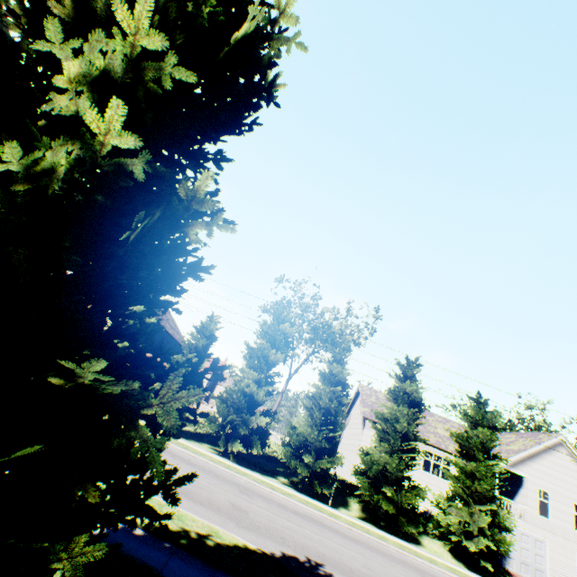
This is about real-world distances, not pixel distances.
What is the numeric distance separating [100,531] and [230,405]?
784 inches

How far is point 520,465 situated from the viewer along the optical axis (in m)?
24.7

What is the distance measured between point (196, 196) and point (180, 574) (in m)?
6.05

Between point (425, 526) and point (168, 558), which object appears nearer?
point (168, 558)

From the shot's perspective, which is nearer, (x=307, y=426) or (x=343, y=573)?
(x=343, y=573)

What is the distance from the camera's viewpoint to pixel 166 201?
345 cm

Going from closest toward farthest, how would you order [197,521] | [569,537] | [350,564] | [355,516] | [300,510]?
[197,521] < [350,564] < [300,510] < [355,516] < [569,537]

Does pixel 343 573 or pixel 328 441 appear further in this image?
pixel 328 441

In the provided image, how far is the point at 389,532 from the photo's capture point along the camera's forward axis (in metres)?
18.6

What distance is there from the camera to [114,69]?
2521 millimetres

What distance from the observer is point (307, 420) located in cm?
2039

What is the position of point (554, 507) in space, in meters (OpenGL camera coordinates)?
(21.60, -17.78, -23.47)

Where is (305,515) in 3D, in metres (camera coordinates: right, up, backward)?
(0.77, -10.42, -13.26)

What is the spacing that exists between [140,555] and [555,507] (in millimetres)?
33356

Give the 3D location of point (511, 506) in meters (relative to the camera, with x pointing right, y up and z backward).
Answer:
(18.10, -17.66, -23.41)

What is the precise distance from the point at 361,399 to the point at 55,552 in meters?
34.4

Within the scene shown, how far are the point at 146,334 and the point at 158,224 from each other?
5.21ft

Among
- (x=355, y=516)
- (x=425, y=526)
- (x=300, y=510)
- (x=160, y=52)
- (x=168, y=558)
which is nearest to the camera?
(x=160, y=52)

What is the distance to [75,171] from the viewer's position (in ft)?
7.94

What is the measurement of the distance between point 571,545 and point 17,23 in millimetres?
38842

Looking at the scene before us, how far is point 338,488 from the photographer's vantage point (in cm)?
2288

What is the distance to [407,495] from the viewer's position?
18094 millimetres

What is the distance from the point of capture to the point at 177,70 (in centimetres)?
253
